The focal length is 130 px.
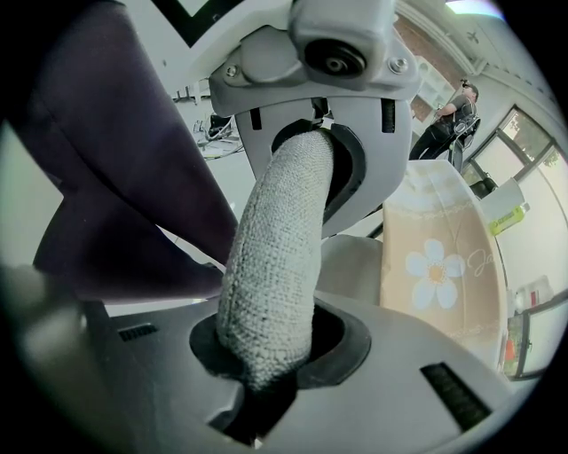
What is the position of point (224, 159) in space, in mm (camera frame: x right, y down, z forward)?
(-563, -605, 1107)

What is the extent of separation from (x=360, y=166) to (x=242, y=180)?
3.620 ft

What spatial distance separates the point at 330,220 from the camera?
10.1 centimetres

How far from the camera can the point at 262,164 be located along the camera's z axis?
96mm

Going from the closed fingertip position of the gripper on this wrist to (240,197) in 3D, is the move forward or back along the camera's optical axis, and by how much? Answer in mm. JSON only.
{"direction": "forward", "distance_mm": 879}

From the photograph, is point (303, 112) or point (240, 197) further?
point (240, 197)

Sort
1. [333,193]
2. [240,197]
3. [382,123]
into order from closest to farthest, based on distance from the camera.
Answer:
[382,123], [333,193], [240,197]

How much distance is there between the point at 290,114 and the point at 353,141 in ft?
0.122

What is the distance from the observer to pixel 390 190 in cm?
6.7

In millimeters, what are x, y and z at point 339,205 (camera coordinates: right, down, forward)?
(38, -13, 88)

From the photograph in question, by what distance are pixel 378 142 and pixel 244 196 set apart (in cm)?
102.0

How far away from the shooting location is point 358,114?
0.047m

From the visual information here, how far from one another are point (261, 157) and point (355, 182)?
66 millimetres

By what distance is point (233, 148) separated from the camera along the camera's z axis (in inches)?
46.24

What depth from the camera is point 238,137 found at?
4.077 ft

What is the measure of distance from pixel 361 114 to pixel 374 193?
0.047 metres

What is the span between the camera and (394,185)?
0.064 meters

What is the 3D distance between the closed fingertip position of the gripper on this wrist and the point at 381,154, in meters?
0.117

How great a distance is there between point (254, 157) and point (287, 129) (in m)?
0.033

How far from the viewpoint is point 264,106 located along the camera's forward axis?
0.061 metres

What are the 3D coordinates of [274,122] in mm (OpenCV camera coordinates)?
(-6, -60, 68)

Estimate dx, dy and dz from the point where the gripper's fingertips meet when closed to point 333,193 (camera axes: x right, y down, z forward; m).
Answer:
(0.039, -0.073, -0.022)

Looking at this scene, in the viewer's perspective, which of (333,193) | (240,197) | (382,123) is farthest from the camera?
(240,197)

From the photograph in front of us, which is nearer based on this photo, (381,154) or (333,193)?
(381,154)

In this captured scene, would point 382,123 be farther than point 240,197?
No

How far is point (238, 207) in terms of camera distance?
0.954 metres
